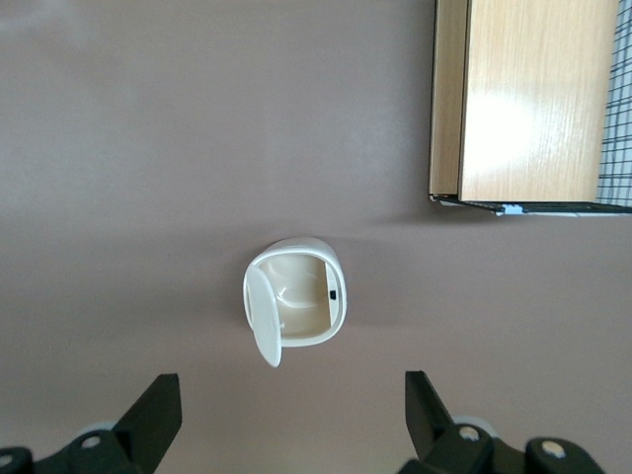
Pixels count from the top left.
Input: How long does the lid measure from end to end? A rough figure will do.
Output: About 12 centimeters.
Input: The lid — depth? A rough figure will do.
Output: I'd estimate 49 centimeters.
Input: Let me know whether the lid exceeds 2 centimeters in width. Yes or no?
Output: Yes.
